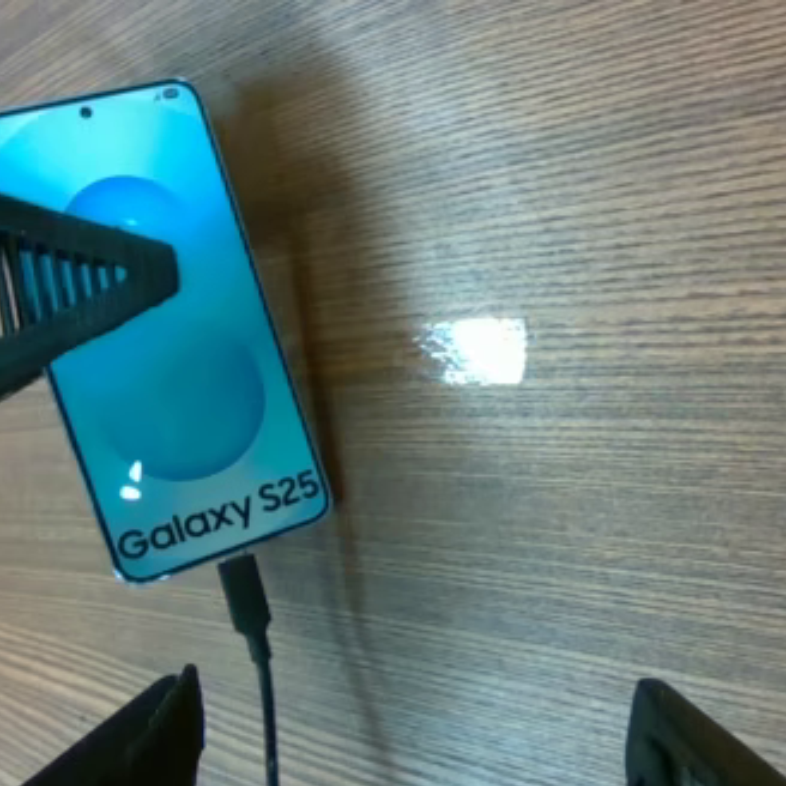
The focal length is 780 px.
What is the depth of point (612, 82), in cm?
18.9
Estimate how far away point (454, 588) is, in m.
0.232
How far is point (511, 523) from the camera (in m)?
0.219
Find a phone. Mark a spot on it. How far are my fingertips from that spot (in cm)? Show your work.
Where the fingertips would meet: at (412, 714), depth ≈ 9.5 cm
Phone: at (173, 391), depth ≈ 23.5 cm
Ahead = object depth - fingertip depth = 23.5 - 9.5 = 14.0 cm
Right of the fingertips ≈ -7.2 cm
Down from the fingertips ≈ -4.6 cm
Total distance = √(ahead² + right² + down²) = √(14.0² + (-7.2)² + (-4.6)²) = 16.4 cm
